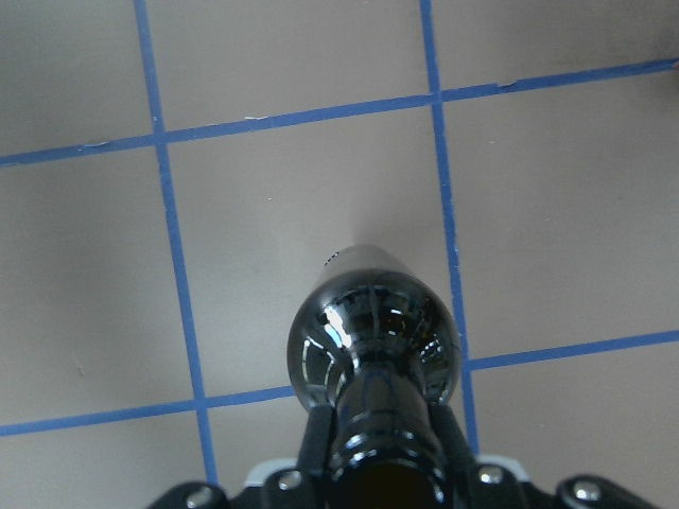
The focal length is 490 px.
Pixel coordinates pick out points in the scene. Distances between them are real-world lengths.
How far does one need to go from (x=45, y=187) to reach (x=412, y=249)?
327mm

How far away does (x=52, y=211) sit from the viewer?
430mm

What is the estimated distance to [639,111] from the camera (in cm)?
42.7

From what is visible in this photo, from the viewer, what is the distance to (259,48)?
42.1cm

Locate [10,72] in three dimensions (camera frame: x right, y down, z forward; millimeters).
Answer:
(-291, -155, 421)

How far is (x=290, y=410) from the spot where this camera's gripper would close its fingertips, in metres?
0.304

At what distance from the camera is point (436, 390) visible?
19.2 cm

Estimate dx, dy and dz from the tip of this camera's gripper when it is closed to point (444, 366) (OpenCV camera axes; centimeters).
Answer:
(2.8, -1.4, 3.5)

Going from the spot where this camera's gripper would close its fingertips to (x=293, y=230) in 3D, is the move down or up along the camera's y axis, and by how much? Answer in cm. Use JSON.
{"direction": "up", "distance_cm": 7.8}

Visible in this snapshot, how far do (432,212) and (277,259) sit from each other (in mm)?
143

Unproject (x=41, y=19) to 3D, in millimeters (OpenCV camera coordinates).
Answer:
(-261, -199, 418)

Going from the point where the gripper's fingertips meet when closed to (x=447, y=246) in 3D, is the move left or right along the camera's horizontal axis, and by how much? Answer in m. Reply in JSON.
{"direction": "right", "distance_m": 0.079}

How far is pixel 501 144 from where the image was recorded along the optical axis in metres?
0.428

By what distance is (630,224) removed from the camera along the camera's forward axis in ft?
1.424

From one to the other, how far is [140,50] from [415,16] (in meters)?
0.238

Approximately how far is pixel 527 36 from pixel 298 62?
19.9 centimetres

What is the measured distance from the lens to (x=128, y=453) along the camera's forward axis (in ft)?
1.467

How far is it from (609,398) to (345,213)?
0.294 meters

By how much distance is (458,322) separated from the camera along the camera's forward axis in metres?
0.440

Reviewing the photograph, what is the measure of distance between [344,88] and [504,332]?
0.847ft

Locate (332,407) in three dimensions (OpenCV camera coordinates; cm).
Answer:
(-0.4, 4.9, 15.4)

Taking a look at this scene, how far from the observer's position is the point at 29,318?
0.437 meters
